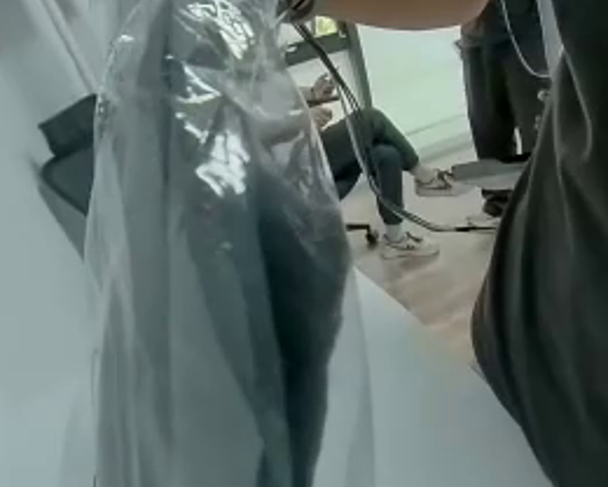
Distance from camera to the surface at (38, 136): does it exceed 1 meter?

yes

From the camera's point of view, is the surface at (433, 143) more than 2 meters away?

yes

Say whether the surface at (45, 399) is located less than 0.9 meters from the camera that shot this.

yes

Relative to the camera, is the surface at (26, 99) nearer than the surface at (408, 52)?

yes

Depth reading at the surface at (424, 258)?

1.76 meters

